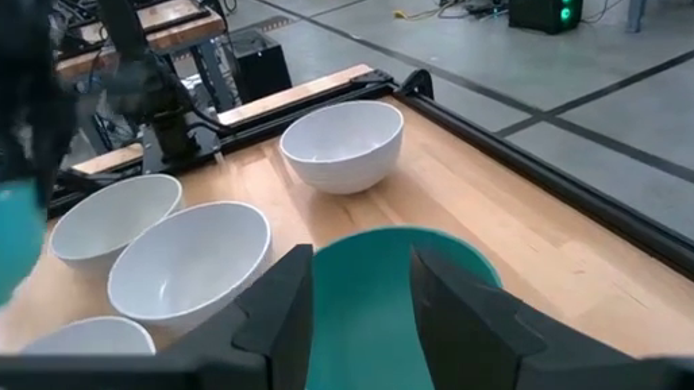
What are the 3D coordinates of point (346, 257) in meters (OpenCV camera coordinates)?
(-0.001, 0.048, 0.338)

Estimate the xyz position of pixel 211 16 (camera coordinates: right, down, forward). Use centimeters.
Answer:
(-61.6, -80.8, 193.1)

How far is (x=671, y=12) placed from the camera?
130.04 inches

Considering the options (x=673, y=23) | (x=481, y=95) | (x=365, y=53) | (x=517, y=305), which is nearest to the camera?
(x=517, y=305)

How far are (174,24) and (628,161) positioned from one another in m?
2.118

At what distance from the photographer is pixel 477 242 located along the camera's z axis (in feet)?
1.436

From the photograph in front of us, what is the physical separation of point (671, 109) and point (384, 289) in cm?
257.7

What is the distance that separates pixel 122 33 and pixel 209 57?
199.3 centimetres

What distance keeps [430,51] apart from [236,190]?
3394 mm

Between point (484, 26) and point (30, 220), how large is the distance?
4.185 metres

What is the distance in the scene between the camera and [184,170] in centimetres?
68.5

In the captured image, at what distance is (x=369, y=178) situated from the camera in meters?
0.509

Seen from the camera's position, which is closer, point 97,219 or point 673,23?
point 97,219

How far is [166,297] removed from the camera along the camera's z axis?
16.36 inches

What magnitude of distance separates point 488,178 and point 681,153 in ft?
6.470

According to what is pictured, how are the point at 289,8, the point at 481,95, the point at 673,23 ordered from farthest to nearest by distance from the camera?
1. the point at 289,8
2. the point at 673,23
3. the point at 481,95

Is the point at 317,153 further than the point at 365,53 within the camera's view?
No

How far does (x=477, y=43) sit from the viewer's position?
3601 mm

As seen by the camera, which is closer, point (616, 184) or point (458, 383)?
point (458, 383)

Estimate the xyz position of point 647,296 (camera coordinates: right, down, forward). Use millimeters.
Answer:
(236, 79, 349)

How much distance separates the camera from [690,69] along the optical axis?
257.9cm

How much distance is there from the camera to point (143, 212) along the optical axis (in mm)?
539

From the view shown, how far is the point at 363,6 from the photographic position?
5161 millimetres
